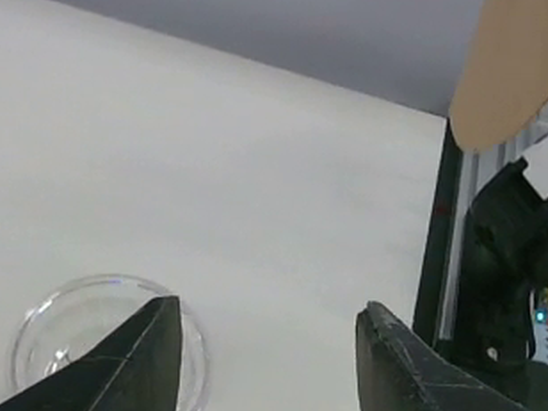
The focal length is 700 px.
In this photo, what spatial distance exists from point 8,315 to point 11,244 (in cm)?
7.9

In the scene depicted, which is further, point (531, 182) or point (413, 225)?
point (413, 225)

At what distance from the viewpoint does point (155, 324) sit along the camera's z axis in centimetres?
12.6

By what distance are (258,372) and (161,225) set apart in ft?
0.61

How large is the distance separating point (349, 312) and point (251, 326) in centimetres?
9.9

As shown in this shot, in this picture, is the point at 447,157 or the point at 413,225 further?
the point at 447,157

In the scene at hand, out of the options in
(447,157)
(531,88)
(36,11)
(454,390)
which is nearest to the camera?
(454,390)

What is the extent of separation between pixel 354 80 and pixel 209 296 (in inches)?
16.94

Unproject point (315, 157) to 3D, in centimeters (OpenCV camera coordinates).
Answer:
(4.7, -5.4, 79.4)

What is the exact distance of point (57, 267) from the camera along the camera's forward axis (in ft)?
2.10

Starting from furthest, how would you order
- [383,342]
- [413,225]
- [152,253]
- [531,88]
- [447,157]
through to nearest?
[447,157] > [413,225] > [152,253] > [531,88] > [383,342]

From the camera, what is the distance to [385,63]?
919 millimetres

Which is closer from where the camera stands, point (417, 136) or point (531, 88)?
point (531, 88)

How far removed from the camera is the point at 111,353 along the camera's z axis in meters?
0.11

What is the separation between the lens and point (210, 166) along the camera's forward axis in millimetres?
758

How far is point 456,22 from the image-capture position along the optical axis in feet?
2.81

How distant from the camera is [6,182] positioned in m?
0.70

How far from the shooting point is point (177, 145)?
772 millimetres

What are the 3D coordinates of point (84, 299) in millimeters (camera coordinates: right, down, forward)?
(-171, 85, 620)

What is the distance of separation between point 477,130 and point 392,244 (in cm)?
56.7

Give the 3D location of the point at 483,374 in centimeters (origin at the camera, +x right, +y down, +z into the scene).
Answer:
(19.0, 15.4, 63.0)

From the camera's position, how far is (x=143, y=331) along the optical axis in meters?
0.12

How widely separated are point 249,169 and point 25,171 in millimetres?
235
